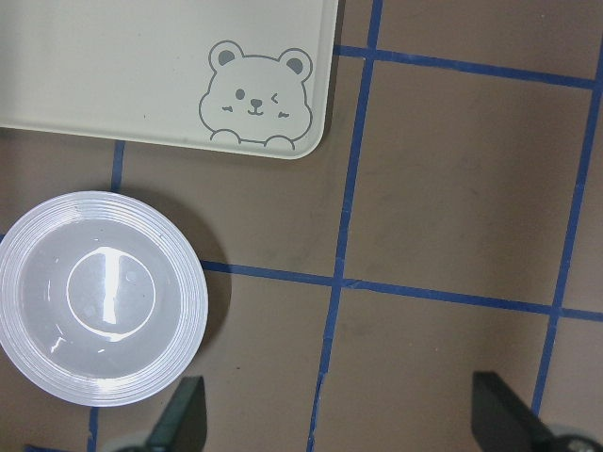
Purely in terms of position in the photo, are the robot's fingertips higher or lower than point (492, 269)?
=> lower
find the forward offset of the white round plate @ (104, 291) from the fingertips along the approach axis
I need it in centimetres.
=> 29.6
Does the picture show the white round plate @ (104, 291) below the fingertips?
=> no
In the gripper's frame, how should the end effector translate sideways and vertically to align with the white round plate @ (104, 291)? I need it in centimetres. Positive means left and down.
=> (+22.5, +4.1)
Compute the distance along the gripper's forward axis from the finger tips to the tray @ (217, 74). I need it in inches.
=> 11.9
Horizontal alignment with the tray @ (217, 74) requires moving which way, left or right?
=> left
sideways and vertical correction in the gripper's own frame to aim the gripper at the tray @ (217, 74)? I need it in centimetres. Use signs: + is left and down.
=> (+10.2, -18.2)
